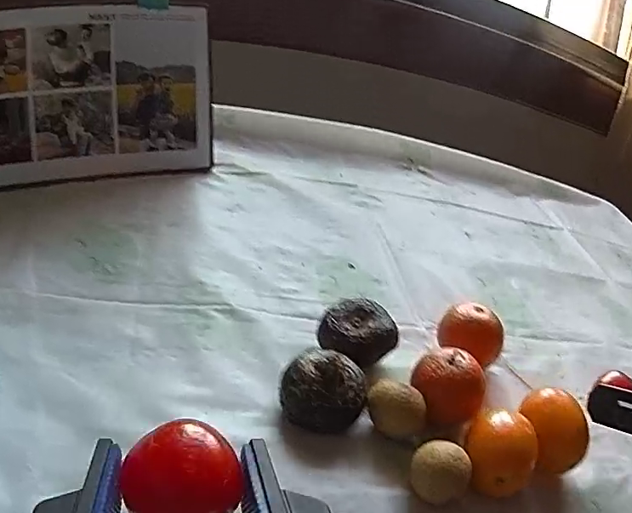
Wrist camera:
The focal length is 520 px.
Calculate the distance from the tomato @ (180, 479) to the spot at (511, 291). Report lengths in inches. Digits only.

13.3

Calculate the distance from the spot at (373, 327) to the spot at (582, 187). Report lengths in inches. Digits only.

35.8

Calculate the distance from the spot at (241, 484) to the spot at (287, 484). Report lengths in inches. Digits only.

3.9

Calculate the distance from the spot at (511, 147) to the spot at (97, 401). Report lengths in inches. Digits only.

35.0

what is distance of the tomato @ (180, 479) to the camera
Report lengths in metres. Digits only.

0.097

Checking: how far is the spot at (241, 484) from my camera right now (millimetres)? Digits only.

104

